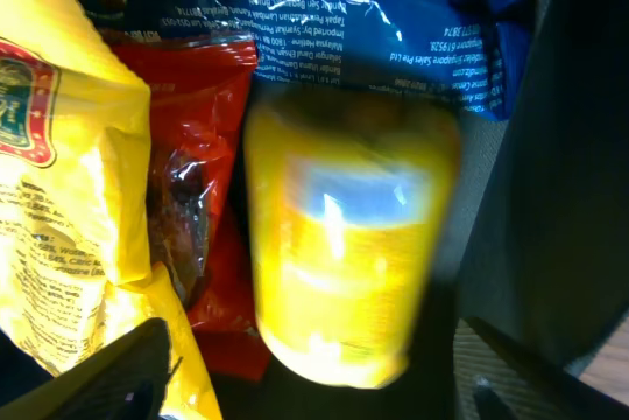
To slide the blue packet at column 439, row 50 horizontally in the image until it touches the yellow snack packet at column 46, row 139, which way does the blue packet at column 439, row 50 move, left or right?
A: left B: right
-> A
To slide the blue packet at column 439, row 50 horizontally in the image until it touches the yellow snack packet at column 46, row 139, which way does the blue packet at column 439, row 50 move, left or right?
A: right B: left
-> B
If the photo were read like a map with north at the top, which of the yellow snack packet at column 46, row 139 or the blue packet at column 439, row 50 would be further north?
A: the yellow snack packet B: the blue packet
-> B
